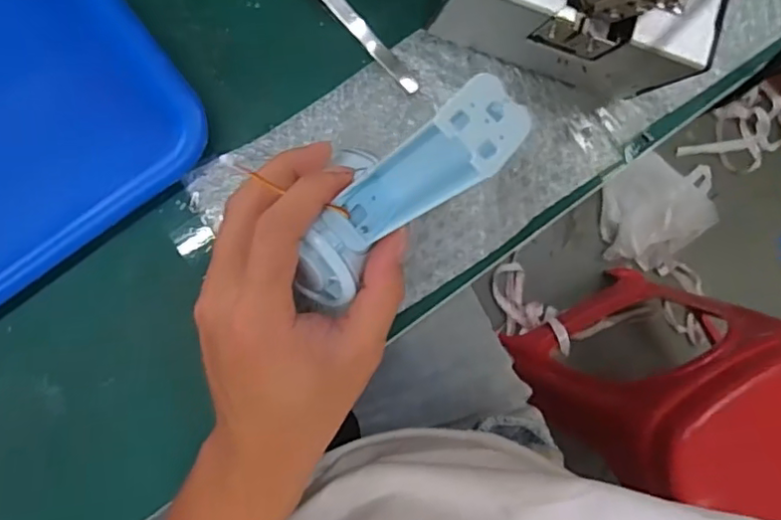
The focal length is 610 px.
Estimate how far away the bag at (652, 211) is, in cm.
109.5
